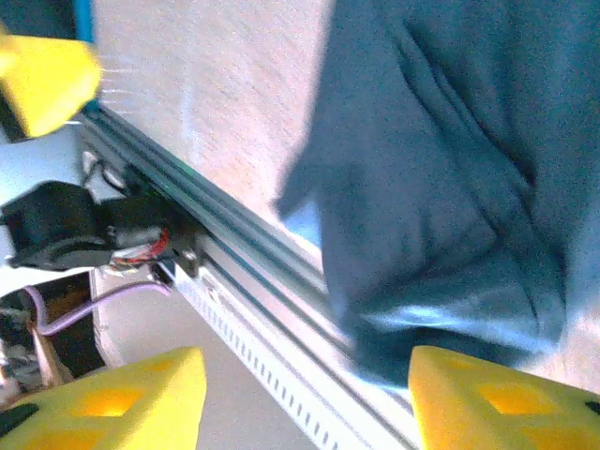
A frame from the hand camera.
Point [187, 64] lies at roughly 13.9 inches from the camera.
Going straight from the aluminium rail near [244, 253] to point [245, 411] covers 7.9 inches.
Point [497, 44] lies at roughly 6.5 inches from the camera.
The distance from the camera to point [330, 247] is 8.5 inches.
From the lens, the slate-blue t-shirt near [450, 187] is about 7.1 inches away.
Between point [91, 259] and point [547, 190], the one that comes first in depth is point [547, 190].
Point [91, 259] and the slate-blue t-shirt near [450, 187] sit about 13.8 inches from each other.
